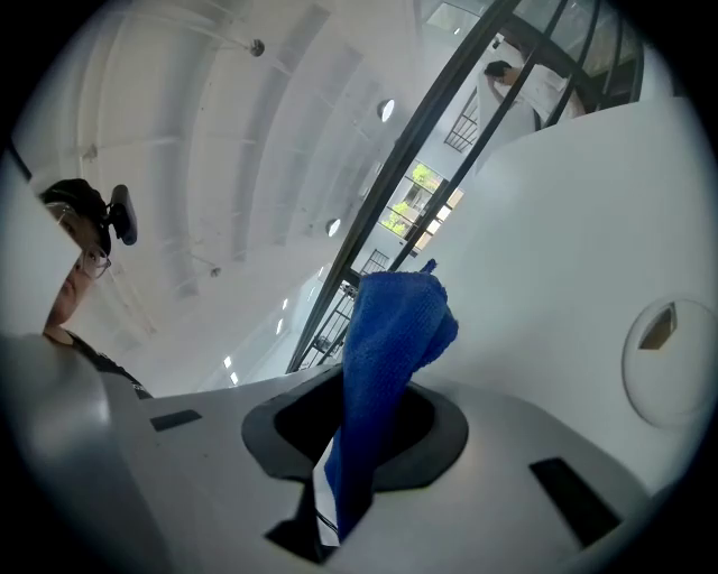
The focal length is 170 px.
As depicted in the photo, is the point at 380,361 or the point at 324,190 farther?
the point at 324,190

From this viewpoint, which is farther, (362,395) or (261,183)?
(261,183)

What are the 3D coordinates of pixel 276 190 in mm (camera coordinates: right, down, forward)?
(-2011, -2301, 3580)

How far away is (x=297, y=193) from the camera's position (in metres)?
4.23

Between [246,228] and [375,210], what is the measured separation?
13.334ft

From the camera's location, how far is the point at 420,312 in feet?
0.29

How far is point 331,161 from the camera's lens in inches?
171.21

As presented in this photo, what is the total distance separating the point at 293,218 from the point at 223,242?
217.9 cm

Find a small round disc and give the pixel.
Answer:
(665, 361)

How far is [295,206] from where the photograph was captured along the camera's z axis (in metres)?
4.51

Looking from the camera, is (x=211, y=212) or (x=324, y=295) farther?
(x=211, y=212)

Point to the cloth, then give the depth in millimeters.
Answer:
(387, 359), 83 millimeters

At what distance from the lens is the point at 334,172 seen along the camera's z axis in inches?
187.24

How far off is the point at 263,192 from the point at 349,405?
4437mm

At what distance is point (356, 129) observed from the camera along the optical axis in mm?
4014

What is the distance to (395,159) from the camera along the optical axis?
0.52 meters

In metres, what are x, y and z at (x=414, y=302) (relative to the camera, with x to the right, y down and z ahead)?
(0.030, 0.010, 0.091)

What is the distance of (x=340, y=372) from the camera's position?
0.319 ft

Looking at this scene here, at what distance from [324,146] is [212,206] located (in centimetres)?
318.0
